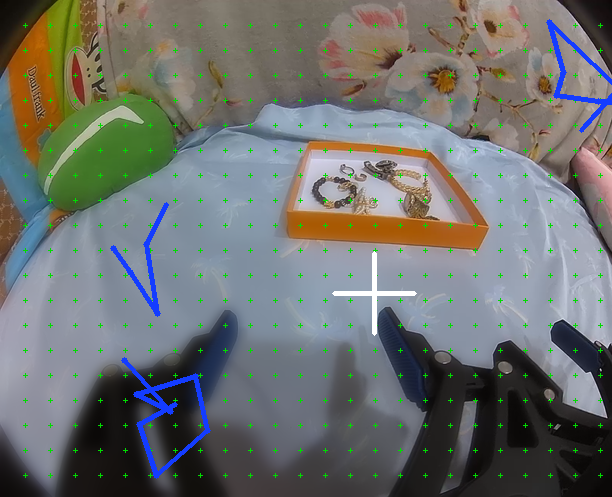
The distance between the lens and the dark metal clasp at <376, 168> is 31.8 cm.
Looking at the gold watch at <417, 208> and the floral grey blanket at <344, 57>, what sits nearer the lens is the gold watch.
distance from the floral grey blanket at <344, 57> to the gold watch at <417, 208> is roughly 33.9 cm
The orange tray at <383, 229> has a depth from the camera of 20.5 cm.
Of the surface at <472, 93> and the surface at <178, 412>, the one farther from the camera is the surface at <472, 93>.
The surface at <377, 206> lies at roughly 26.3 cm from the camera.
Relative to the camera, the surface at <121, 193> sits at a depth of 32.6 cm.
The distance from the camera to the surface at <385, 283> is 18.0 cm.
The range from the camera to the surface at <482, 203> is 26.1 cm.
